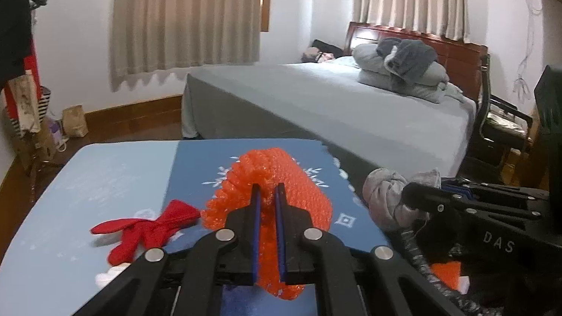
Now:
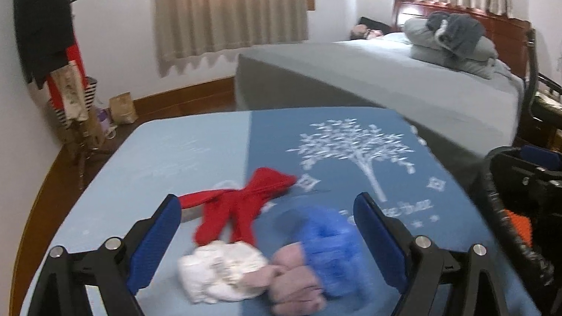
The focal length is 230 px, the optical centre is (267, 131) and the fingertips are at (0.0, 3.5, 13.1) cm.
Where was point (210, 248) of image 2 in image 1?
[119, 268]
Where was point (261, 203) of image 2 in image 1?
[169, 233]
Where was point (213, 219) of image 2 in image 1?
[125, 244]
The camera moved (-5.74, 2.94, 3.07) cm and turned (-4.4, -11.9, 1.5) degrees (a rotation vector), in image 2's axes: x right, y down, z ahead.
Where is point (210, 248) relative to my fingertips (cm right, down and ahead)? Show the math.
Match in image 1: (119, 268)
Lens distortion: too large to triangulate
Depth ≈ 16.4 cm
Right of the camera ≈ -4.6 cm
Down from the camera ≈ 9.4 cm
Offset = (right, down, depth) − fingertips = (-4.6, 9.4, 16.4) − (0.0, 3.5, 13.1) = (-4.6, 5.9, 3.3) cm
Would the fingertips close on that exact spot? no
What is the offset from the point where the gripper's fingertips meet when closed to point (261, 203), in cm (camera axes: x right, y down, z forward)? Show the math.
Match in image 1: (169, 233)
Lens distortion: too large to triangulate
Depth ≈ 24.2 cm
Right of the camera ≈ -0.7 cm
Down from the camera ≈ 7.8 cm
Offset = (right, down, depth) − fingertips = (-0.7, 7.8, 24.2) − (0.0, 3.5, 13.1) = (-0.7, 4.3, 11.1) cm
Would the fingertips close on that exact spot? no
